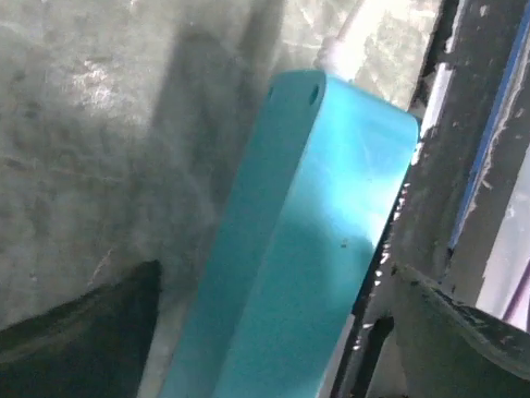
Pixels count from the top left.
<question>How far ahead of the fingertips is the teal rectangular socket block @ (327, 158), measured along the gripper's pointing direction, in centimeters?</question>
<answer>1.2 centimeters.</answer>
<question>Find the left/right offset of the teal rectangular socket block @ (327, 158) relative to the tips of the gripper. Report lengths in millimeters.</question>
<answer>Right 15 millimeters.</answer>
